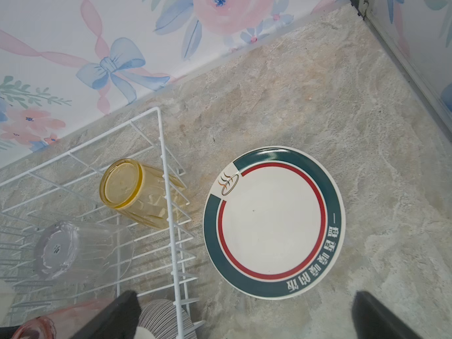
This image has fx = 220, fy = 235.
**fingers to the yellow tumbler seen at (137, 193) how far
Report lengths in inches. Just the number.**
8.7

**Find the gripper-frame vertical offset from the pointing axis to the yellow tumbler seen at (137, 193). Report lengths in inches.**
2.0 down

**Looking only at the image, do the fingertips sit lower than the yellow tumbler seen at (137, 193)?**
yes

